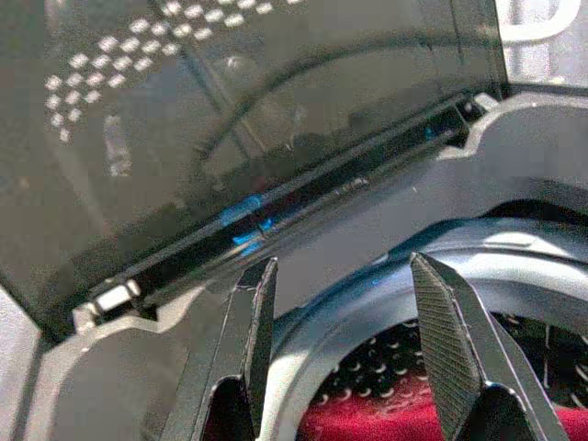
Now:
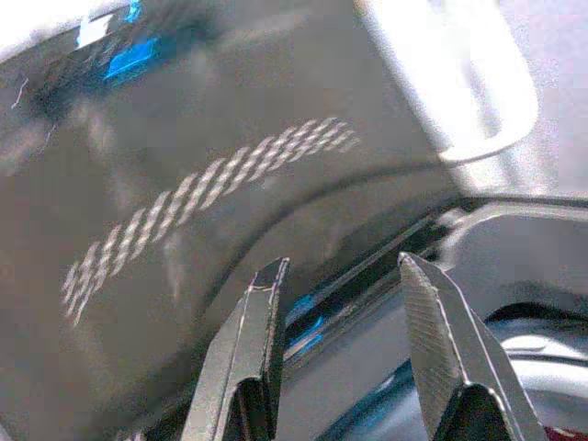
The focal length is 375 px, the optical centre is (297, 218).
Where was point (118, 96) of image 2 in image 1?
out of view
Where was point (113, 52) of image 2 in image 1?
out of view
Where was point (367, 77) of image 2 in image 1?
out of view
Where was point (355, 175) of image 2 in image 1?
[383, 39]
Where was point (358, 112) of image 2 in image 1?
out of view
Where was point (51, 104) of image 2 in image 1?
out of view
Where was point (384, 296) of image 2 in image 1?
[389, 173]
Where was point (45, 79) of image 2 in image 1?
out of view
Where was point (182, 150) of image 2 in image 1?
out of view
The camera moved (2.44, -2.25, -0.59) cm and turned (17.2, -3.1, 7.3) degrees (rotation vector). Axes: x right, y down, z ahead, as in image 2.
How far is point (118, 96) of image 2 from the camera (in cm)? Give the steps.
Match in image 1: out of view, so can't triangulate
Estimated depth ≈ 30.3 cm
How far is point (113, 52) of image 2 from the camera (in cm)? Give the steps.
Match in image 1: out of view, so can't triangulate
Estimated depth ≈ 29.9 cm
